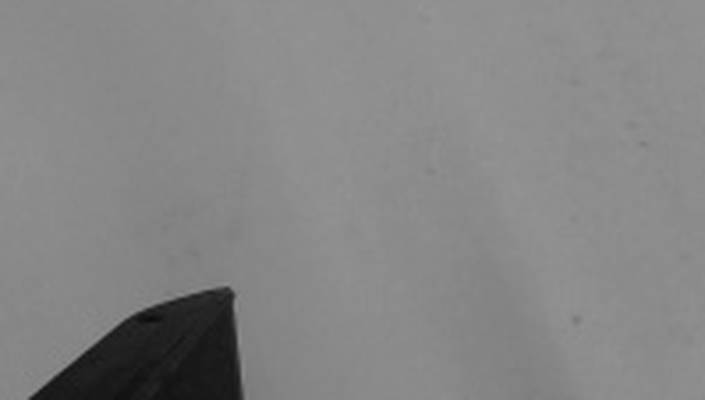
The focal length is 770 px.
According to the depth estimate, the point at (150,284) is 227 millimetres from the camera.
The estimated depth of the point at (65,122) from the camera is 239 millimetres.
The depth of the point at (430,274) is 215 millimetres.
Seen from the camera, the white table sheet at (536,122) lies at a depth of 217 millimetres.
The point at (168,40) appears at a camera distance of 238 millimetres.
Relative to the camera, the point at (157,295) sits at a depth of 227 millimetres.
